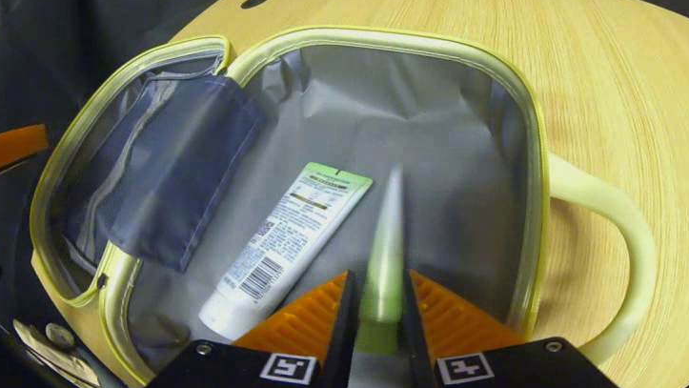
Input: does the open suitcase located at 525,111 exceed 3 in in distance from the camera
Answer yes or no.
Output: Yes.
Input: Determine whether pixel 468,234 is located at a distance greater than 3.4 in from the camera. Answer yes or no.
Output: Yes.
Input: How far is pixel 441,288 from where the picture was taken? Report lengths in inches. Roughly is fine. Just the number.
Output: 5
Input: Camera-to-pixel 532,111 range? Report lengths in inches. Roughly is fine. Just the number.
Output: 5
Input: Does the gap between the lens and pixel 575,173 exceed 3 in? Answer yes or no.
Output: Yes.
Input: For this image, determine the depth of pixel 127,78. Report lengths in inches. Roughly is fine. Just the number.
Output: 11
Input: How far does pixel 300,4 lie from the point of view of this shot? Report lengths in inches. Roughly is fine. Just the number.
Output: 14
